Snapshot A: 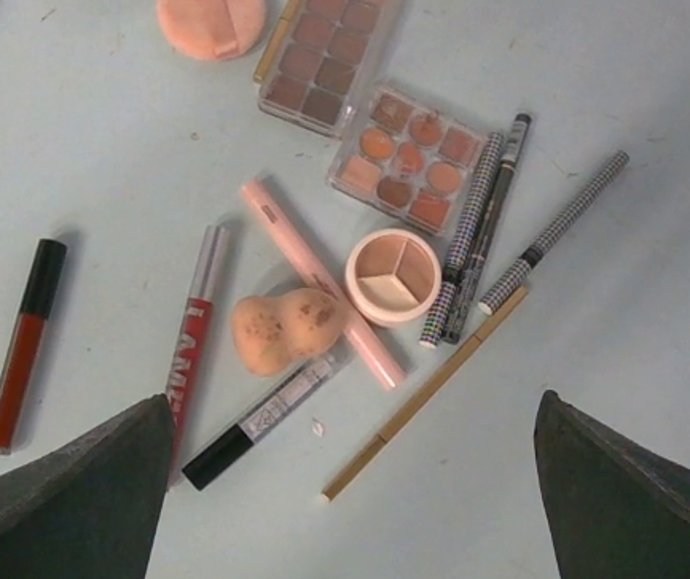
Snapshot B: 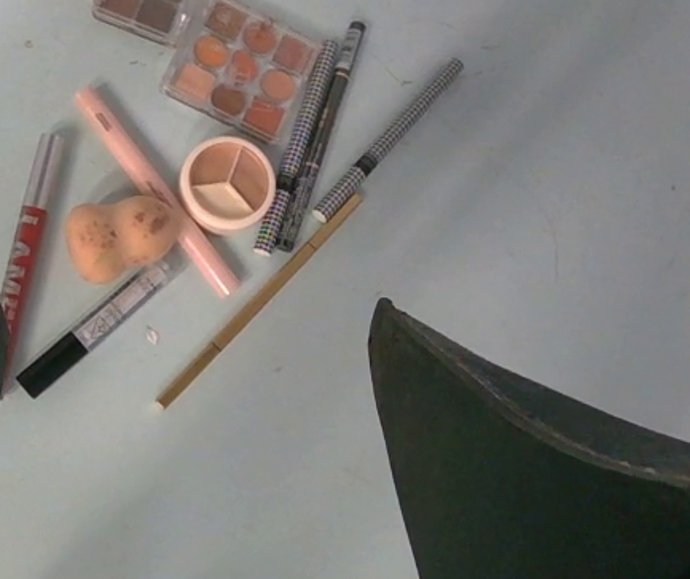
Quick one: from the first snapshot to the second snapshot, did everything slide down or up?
up

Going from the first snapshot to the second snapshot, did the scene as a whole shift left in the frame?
yes

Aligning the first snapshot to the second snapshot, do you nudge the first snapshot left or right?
left

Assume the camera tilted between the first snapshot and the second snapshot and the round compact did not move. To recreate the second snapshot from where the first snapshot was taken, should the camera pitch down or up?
down

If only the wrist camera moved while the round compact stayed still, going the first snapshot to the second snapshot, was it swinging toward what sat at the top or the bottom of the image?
the bottom

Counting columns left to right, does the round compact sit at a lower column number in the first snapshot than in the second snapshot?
no

